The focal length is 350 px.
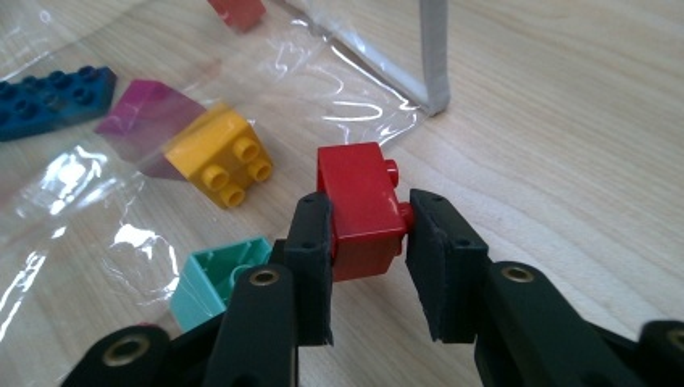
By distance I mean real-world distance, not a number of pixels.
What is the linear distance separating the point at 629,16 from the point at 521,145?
96 mm

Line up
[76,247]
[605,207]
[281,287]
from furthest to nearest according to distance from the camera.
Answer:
1. [76,247]
2. [605,207]
3. [281,287]

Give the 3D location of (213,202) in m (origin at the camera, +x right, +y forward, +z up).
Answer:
(-0.058, 0.158, -0.004)

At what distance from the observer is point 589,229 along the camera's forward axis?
132 millimetres

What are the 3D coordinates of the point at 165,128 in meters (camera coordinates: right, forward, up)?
(-0.072, 0.143, 0.027)

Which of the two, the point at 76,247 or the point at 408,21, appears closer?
the point at 76,247

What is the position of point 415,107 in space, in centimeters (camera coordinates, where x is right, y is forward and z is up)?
(3.5, 16.6, 4.1)

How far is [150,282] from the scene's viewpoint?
145 mm

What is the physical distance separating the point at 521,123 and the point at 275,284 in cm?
13.7

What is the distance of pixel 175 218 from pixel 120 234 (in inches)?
1.03

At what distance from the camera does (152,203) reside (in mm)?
162

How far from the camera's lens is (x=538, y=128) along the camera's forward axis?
0.153 m

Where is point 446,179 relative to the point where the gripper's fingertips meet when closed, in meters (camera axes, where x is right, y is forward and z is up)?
(0.035, 0.036, 0.012)

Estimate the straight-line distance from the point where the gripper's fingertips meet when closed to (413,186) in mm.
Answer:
43

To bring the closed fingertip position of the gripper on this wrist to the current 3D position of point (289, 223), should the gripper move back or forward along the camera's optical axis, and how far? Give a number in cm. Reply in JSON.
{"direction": "forward", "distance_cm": 3.6}

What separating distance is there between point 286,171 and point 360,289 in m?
0.062

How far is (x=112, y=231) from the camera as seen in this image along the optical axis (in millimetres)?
159

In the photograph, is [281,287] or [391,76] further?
[391,76]

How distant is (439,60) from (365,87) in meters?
0.044

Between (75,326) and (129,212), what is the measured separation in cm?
5.1

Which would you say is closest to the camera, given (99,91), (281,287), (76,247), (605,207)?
(281,287)

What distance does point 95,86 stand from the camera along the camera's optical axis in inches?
7.45

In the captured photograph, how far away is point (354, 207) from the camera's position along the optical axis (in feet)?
0.298

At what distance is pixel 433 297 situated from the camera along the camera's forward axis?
80 mm

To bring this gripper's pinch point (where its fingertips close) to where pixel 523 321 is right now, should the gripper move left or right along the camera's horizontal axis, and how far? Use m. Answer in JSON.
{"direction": "right", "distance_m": 0.020}

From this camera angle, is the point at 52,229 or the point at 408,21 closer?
the point at 52,229

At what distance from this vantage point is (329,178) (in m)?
0.097
